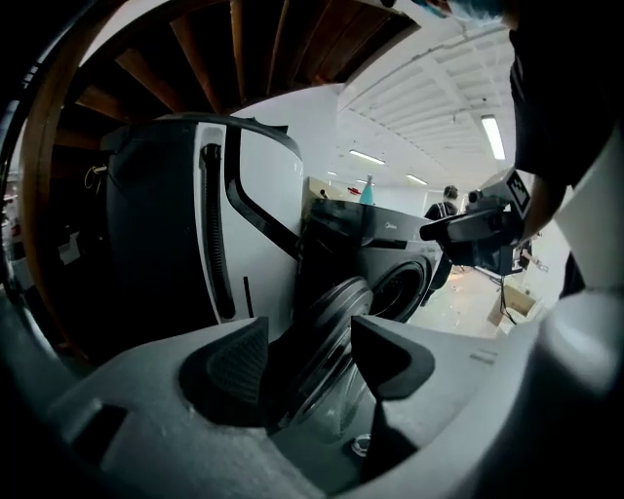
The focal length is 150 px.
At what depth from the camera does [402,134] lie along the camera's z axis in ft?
8.046

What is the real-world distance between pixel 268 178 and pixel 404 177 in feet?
21.993

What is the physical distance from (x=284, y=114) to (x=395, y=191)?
6.534 meters

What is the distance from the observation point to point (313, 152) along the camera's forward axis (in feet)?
5.309

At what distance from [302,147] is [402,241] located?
1623 mm

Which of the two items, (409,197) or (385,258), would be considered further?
(409,197)

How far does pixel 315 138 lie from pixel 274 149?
1579mm

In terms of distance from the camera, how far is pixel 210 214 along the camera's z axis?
32.5 cm

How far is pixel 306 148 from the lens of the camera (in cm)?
156.2

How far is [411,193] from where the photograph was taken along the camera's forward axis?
18.370ft

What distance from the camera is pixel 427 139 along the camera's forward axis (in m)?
2.263

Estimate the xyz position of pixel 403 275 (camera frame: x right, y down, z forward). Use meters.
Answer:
(0.449, 0.145, 0.652)

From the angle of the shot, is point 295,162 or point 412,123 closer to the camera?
point 295,162

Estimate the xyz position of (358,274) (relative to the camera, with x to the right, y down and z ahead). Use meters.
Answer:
(0.152, 0.094, 0.470)

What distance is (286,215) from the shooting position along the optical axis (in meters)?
0.472

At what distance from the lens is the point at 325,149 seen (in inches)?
65.52

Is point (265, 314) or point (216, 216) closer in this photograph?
point (216, 216)

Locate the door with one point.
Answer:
(336,316)
